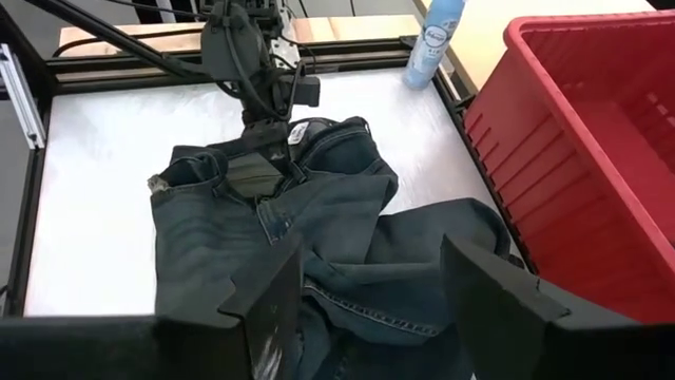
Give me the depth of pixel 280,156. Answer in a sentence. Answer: Looking through the camera, pixel 280,156 is about 49.2 centimeters away.
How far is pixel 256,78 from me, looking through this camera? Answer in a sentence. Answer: From where the picture was taken, pixel 256,78 is about 41.8 centimeters away.
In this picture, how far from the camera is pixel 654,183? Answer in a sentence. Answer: Pixel 654,183 lies at roughly 66.4 centimeters from the camera.
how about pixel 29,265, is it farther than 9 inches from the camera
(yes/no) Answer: Yes
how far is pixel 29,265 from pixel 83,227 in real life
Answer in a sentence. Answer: The Euclidean distance from pixel 83,227 to pixel 29,265 measures 7.6 centimeters.
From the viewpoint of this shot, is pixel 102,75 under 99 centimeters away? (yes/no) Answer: Yes
